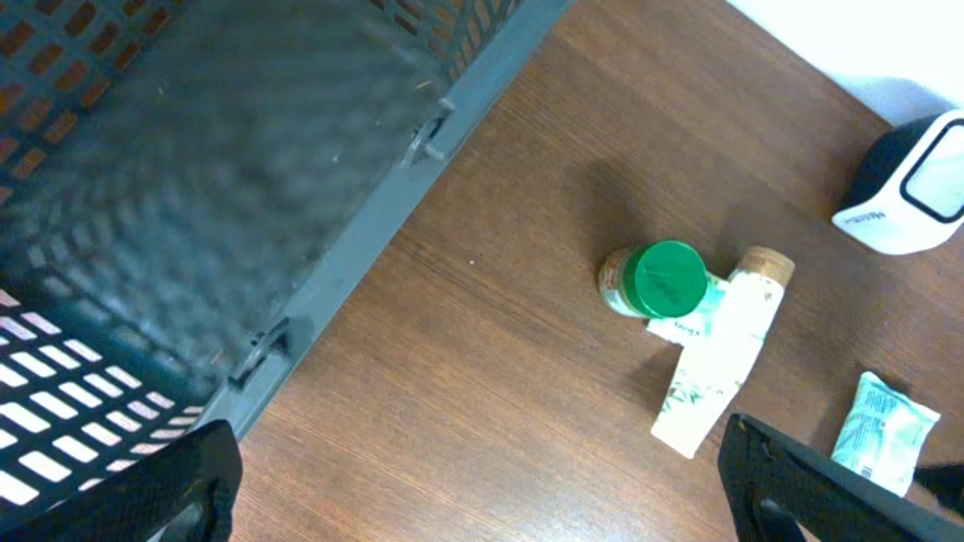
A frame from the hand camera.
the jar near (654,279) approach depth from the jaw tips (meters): 0.292
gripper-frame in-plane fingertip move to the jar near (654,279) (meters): 0.142 to the right and 0.112 down
